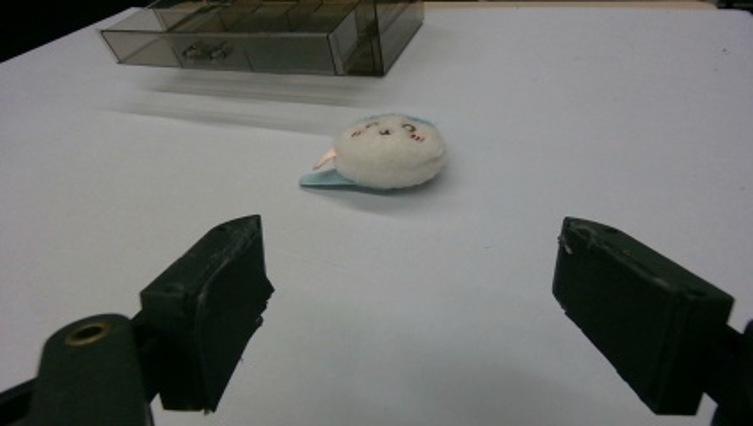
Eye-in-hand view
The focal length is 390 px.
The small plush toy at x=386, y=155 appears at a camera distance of 20.4 cm.
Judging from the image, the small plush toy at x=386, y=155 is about 6.7 cm long.
